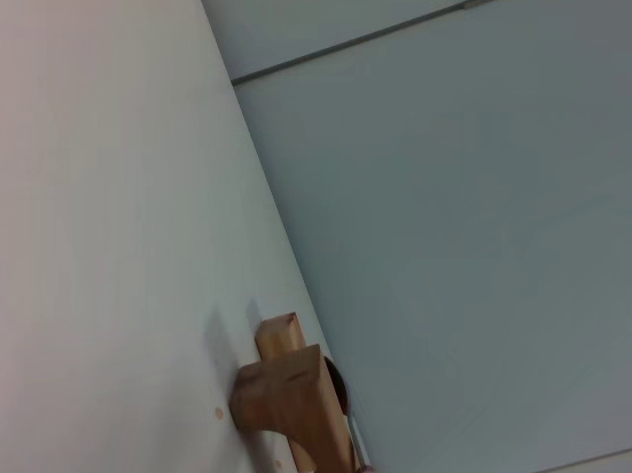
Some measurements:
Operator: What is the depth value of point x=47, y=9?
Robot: 17.0 centimeters
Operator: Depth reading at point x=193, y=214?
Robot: 24.9 centimeters
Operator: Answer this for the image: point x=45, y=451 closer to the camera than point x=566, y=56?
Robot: yep
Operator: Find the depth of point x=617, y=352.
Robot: 55.8 centimeters
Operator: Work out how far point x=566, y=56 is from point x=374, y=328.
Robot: 24.1 centimeters
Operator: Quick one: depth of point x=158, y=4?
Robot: 31.1 centimeters
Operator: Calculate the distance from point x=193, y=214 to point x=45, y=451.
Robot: 14.6 centimeters
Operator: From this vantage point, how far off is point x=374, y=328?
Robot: 55.3 centimeters
